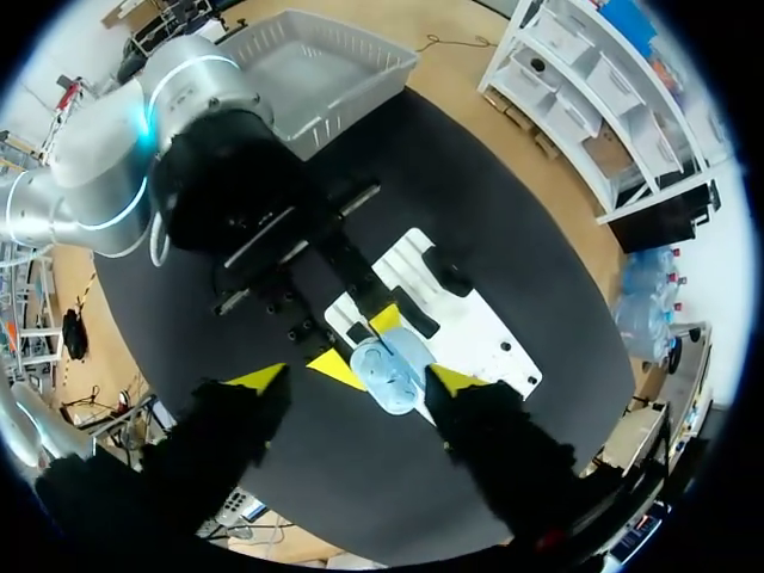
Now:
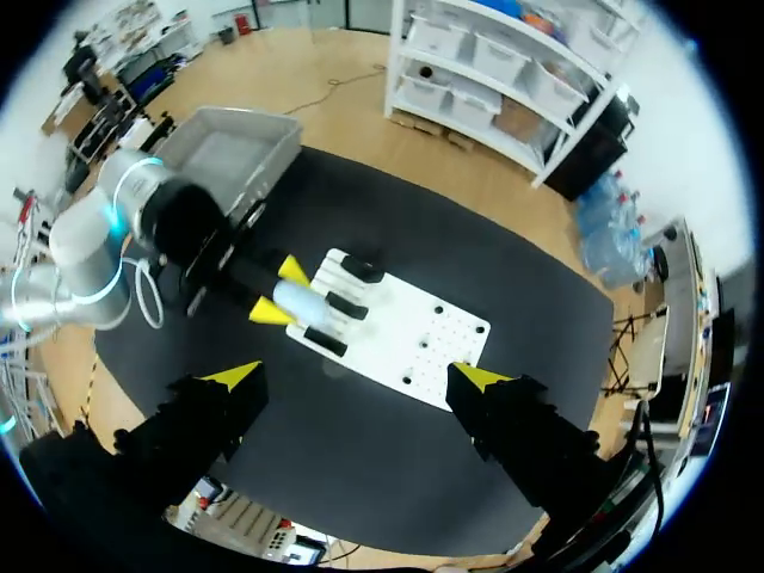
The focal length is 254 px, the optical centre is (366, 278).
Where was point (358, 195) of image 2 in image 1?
[461, 171]
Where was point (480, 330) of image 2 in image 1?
[532, 380]
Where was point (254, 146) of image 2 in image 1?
[346, 67]
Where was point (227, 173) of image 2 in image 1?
[304, 88]
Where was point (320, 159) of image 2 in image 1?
[422, 109]
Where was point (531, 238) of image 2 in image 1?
hidden
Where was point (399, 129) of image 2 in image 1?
[489, 108]
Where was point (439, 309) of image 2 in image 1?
[507, 346]
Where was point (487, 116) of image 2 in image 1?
[582, 134]
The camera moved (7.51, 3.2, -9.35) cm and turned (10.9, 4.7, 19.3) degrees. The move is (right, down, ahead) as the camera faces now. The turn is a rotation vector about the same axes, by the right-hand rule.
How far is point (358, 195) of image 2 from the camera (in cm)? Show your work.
In image 1: (461, 171)
Lens distortion: too large to triangulate
Depth by eye ≈ 44.7 cm
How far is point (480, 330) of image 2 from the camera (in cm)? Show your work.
In image 1: (532, 380)
Lens distortion: too large to triangulate
Depth by eye ≈ 37.6 cm
